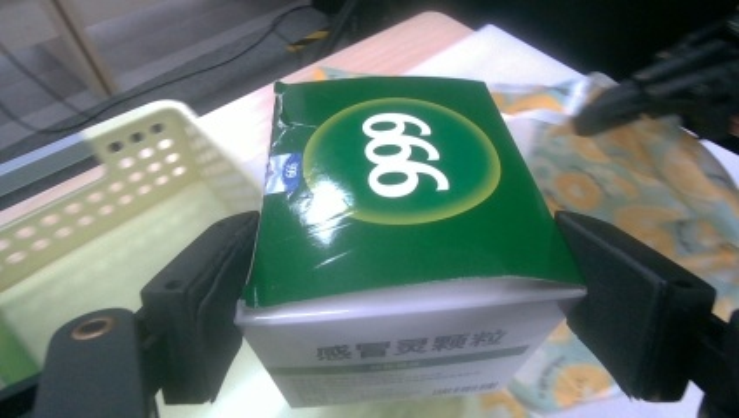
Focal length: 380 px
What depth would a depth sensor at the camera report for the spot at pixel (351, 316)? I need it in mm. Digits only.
67

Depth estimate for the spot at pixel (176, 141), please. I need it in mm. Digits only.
293

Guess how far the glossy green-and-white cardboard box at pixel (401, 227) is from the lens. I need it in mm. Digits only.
76

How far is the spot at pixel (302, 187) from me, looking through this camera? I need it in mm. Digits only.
84

